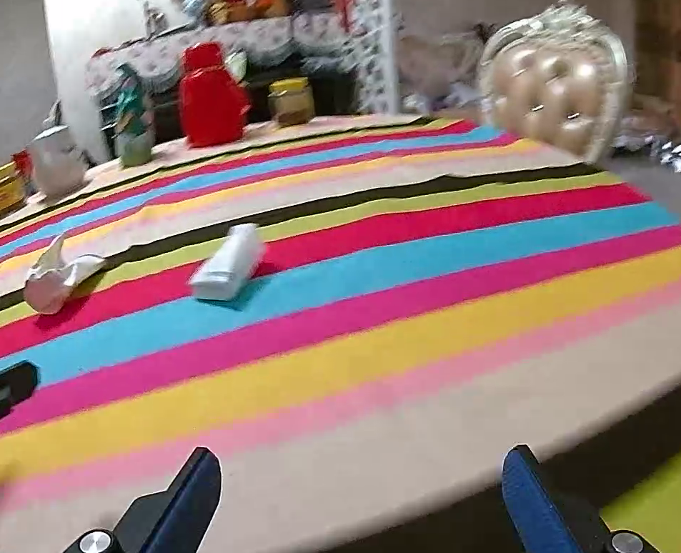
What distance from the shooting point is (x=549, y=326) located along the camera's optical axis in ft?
0.857

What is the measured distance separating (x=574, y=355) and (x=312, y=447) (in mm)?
162

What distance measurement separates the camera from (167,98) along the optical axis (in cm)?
230.5

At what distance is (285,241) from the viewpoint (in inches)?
16.20

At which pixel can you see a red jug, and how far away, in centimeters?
(209, 96), 85.8 centimeters

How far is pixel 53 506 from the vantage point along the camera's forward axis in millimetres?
169

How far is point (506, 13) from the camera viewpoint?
332.5 centimetres

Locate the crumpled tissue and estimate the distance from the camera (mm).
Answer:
(57, 279), 340 mm

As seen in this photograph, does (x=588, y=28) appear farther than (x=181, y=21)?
No

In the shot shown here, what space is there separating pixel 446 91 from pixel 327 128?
250.9cm

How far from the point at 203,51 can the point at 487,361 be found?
2.888 feet

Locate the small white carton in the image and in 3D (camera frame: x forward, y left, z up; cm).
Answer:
[231, 272], at (32.0, 8.1, 0.4)

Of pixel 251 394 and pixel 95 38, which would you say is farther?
pixel 95 38

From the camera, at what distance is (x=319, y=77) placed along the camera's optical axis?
2583mm

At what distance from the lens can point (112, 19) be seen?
217.2cm

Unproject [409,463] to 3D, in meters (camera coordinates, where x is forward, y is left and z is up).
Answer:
(0.184, -0.031, -0.084)

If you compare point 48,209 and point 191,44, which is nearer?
point 48,209

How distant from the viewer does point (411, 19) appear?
3078 millimetres

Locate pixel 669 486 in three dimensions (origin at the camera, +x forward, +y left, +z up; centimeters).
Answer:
(14.5, -15.4, -9.2)

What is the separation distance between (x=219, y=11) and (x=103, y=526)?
2.853 m
